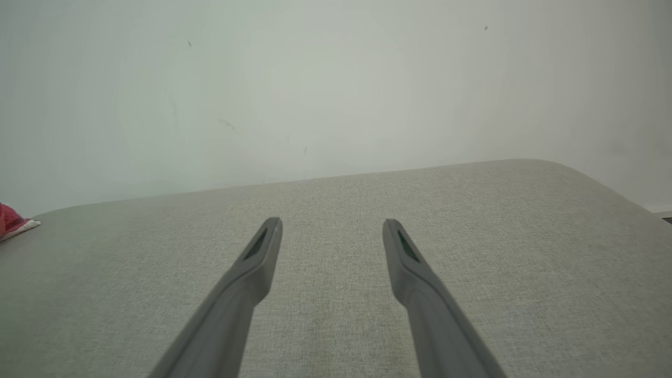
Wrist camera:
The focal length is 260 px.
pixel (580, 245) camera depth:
22.8 cm
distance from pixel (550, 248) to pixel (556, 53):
46.0 cm
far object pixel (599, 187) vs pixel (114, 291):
Pixel (599, 187)
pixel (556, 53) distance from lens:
46.2 cm
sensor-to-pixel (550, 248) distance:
22.8 cm
